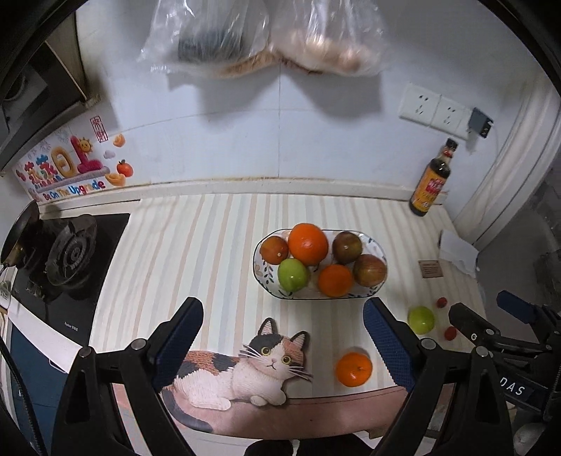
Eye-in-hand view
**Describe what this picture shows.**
A wide-angle view looks down at a kitchen counter with a striped mat, a plate of fruit and vegetables, a stove on the left and black gripper fingers at the lower edges.

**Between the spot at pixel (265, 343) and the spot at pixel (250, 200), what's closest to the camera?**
the spot at pixel (265, 343)

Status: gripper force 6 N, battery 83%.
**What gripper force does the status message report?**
6 N

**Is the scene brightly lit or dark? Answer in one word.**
Bright

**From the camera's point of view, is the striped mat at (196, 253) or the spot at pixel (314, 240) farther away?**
the striped mat at (196, 253)

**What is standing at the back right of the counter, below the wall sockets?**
It is a dark bottle with a yellow and red label.

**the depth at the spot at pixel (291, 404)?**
around 28.0cm

